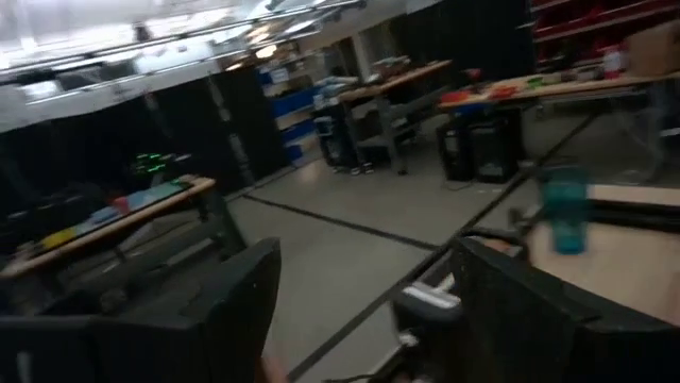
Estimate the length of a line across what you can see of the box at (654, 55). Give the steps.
Physical size: about 27.1 cm
Edge pixels: (653, 28), (656, 75)
Apparent size = sqrt((656 - 653)^2 + (75 - 28)^2) = 47 px
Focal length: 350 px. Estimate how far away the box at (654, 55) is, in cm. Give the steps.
Depth = focal length * physical size / apparent size = 350 * 27.1 / 47 = 201.8 cm
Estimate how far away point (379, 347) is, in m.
1.706
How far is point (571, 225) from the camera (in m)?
0.654
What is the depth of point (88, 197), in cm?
233.6
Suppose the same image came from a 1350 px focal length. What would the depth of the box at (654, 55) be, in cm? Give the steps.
Depth = focal length * physical size / apparent size = 1350 * 27.1 / 47 = 778.4 cm
